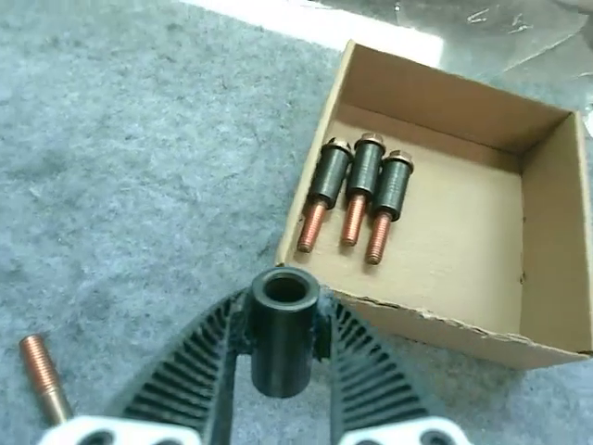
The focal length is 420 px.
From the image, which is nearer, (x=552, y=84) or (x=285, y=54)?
(x=285, y=54)

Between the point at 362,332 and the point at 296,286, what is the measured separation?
2.3 centimetres

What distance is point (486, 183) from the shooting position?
11.10 inches

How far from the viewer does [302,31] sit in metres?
0.32

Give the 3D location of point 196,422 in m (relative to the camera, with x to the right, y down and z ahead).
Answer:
(-0.021, 0.038, 0.080)

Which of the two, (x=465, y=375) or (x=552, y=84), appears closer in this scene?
(x=465, y=375)

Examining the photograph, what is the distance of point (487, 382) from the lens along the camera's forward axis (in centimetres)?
22.4

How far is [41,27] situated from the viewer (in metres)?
0.28

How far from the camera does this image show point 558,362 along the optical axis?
202 mm

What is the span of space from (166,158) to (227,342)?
0.17m

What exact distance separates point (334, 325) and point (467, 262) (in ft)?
0.56

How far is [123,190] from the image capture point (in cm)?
23.6

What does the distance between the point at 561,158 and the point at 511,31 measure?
0.537 feet

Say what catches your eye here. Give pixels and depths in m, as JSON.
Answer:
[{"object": "black sleeve", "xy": [282, 348], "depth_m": 0.114}, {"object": "cardboard box", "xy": [548, 232], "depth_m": 0.243}]

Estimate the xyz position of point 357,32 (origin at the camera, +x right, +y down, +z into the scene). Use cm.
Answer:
(3.9, -14.9, 33.0)

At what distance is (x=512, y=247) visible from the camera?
26.2 centimetres

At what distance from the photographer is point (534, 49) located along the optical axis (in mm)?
355

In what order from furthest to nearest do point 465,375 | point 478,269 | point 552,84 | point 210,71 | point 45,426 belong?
point 552,84 > point 210,71 > point 478,269 > point 465,375 > point 45,426
